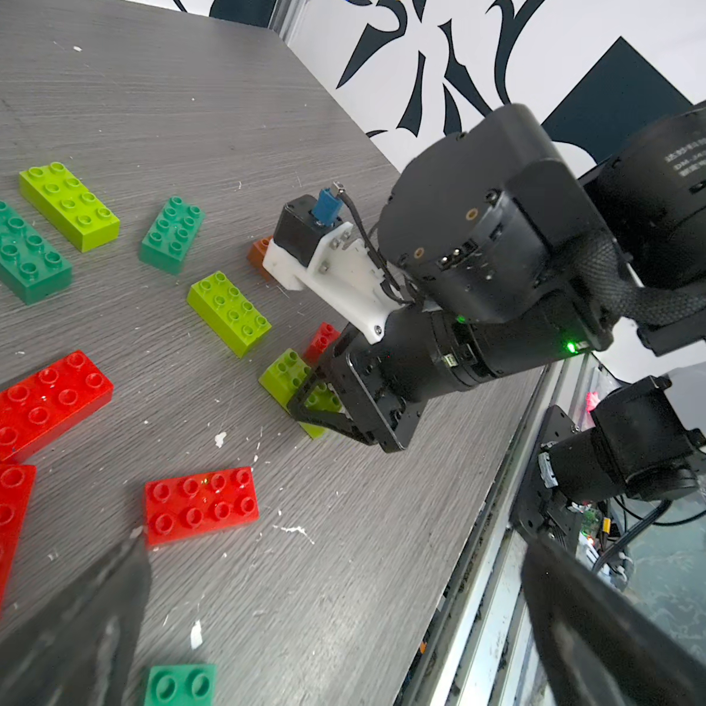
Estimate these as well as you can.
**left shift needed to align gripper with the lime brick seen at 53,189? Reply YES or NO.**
YES

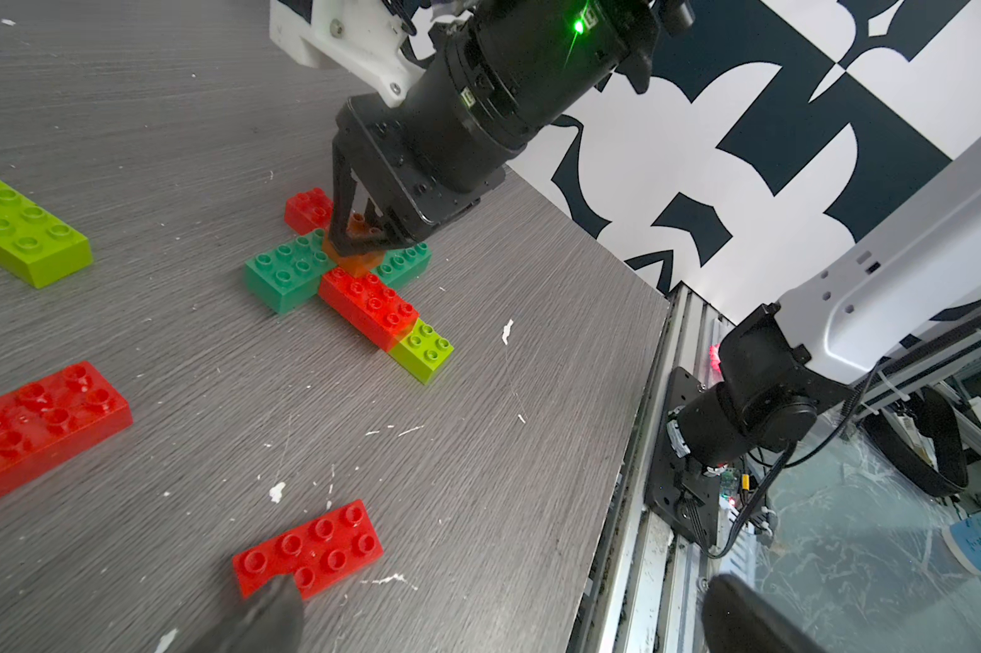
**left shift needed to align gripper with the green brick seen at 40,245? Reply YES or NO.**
YES

